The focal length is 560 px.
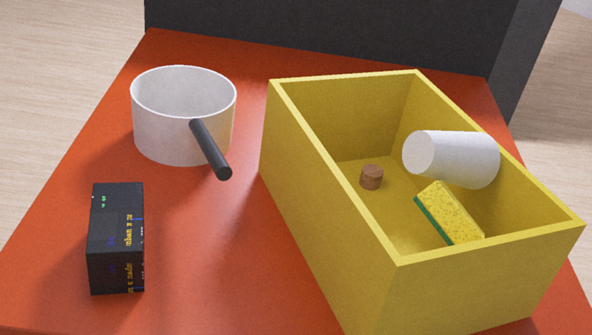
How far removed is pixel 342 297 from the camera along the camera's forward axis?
0.683 meters

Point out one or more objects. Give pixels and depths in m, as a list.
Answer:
- cylinder (371, 176): 0.902 m
- sponge (447, 215): 0.679 m
- pot (184, 101): 1.017 m
- box (116, 239): 0.662 m

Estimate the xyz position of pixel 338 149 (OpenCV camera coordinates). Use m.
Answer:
(0.072, -0.030, 0.951)

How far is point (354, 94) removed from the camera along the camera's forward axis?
0.890 m

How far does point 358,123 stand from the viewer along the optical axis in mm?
931

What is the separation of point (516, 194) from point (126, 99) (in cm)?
69.7

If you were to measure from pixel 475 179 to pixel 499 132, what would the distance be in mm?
435

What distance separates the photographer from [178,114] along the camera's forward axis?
102.0 cm

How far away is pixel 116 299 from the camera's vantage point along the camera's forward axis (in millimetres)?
683

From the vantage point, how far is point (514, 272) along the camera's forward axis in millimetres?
657

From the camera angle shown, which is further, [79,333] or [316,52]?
[316,52]

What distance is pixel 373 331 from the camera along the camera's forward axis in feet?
2.027

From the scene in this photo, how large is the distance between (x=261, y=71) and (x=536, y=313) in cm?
72.1

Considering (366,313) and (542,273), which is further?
(542,273)

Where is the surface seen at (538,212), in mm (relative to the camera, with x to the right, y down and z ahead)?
(305, 57, 704)

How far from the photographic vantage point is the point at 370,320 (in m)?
0.622

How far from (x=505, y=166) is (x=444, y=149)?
105mm

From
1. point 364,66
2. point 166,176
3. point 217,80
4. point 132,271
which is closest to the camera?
point 132,271
